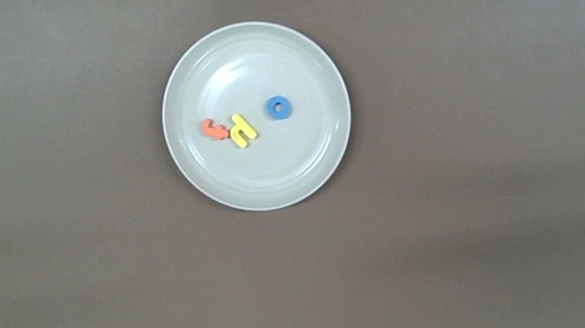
Let's figure out how wide the beige plate @ [306, 174] is. Measure in m.
Maybe 0.199 m.

